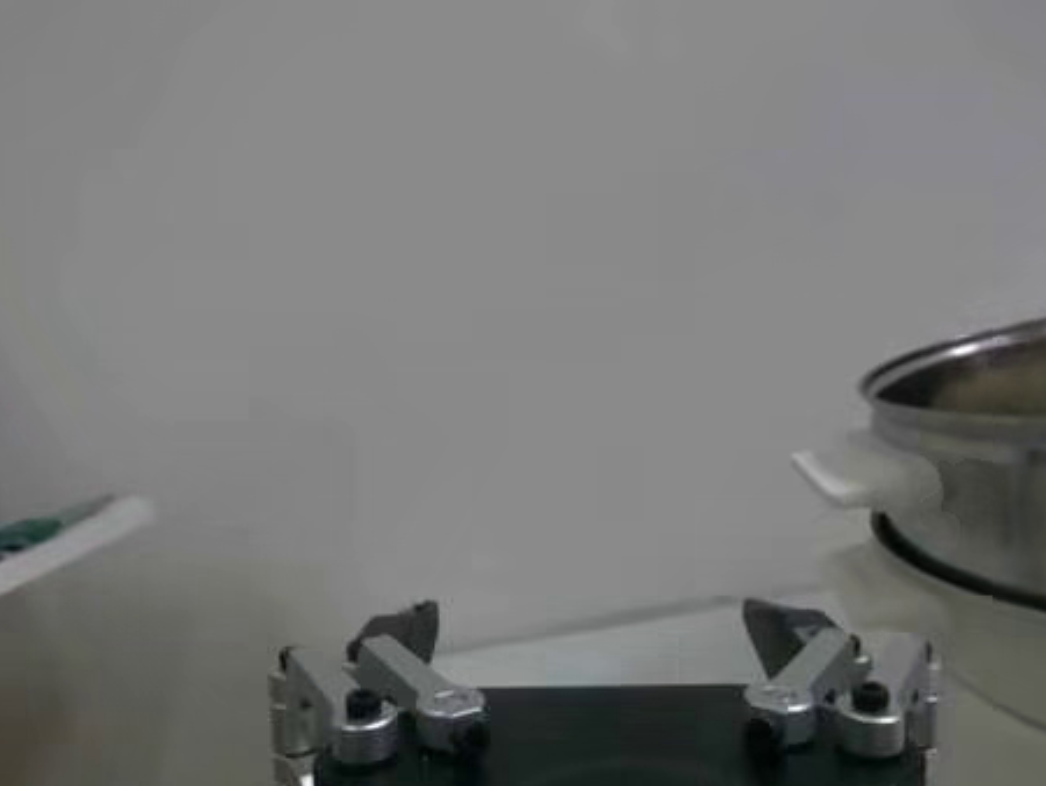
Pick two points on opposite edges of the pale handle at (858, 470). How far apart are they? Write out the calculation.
Actual size: about 6.2 cm
Endpoints: (798, 470), (935, 470)
Apparent size = 935 - 798 = 137 px
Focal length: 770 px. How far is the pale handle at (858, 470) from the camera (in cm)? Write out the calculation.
Depth = focal length * actual size / apparent size = 770 * 6.2 / 137 = 34.8 cm
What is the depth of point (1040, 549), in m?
0.278
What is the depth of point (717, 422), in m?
0.663
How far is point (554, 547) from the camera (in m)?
0.696
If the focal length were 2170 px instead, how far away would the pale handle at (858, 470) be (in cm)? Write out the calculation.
Depth = focal length * actual size / apparent size = 2170 * 6.2 / 137 = 98.2 cm
